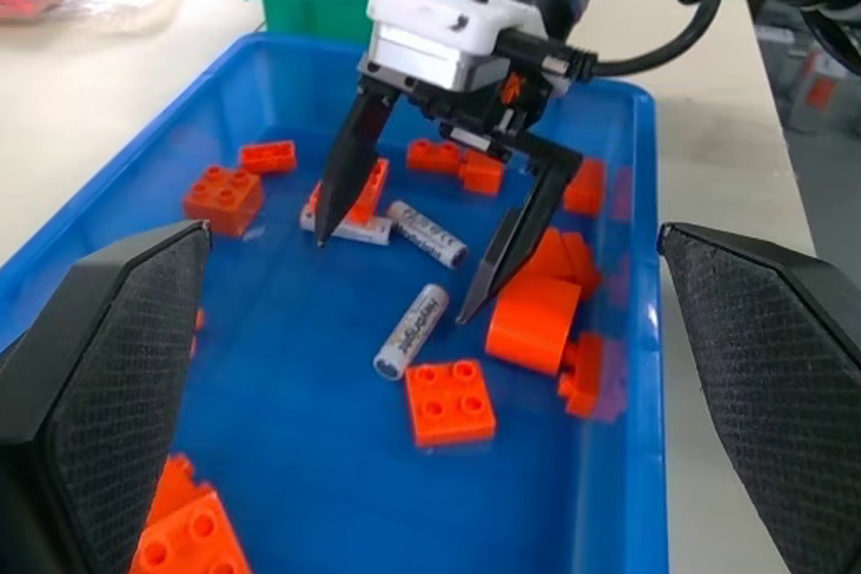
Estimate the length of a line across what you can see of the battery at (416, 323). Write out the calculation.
Real span ≈ 4.5 cm
Edge pixels: (383, 374), (440, 288)
Span in the image = √((440 - 383)² + (374 - 288)²) = 103 px
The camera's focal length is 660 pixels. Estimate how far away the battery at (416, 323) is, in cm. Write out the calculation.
Depth = focal length · real span / span in the image = 660 · 4.5 / 103 = 28.8 cm
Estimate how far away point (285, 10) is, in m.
0.405
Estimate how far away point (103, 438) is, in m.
0.065
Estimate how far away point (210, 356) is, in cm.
27.2
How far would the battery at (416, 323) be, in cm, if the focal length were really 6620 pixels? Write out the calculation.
Depth = focal length · real span / span in the image = 6620 · 4.5 / 103 = 289.2 cm
